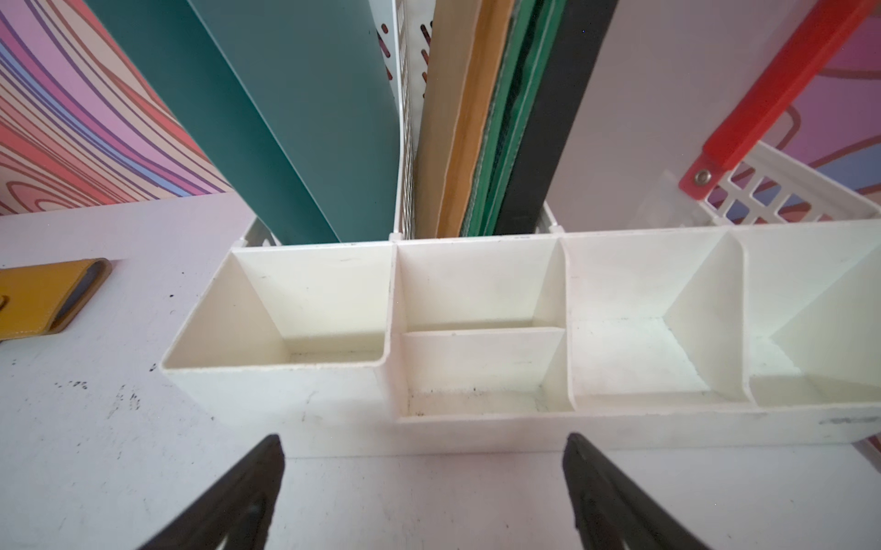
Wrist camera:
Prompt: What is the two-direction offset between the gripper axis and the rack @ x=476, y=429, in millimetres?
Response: right by 23 millimetres / down by 39 millimetres

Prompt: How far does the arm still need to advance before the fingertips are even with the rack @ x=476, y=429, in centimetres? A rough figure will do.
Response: 4 centimetres

